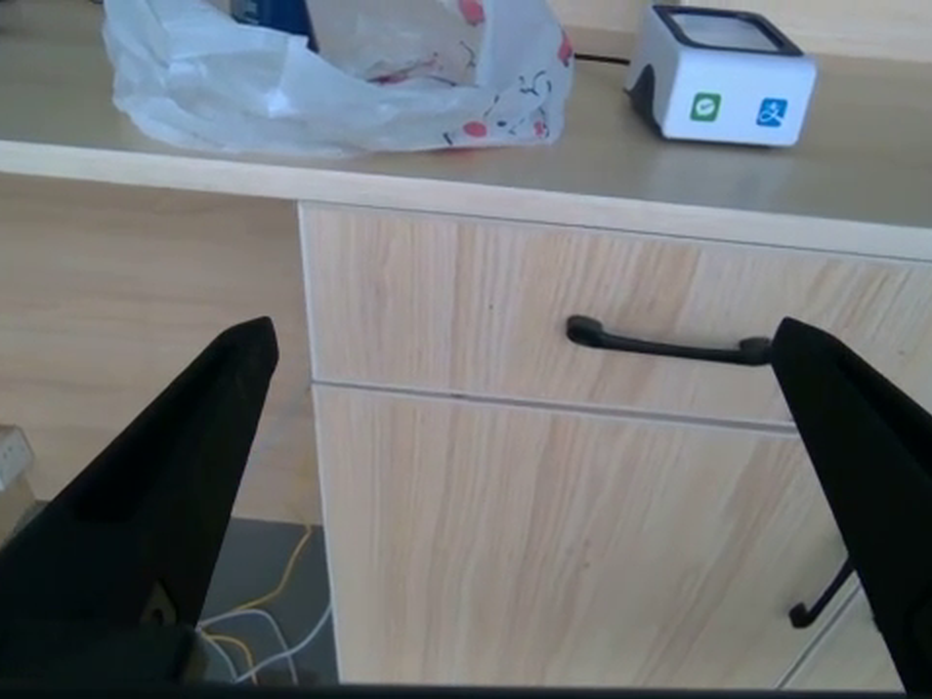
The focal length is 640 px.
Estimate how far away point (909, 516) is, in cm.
8.8
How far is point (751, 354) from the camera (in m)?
0.391
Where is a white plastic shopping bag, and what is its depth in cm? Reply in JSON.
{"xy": [489, 96], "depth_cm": 34.6}
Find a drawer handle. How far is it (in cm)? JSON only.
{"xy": [585, 330], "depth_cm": 38.7}
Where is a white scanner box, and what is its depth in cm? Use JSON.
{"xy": [723, 77], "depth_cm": 40.4}
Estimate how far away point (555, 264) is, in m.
0.371
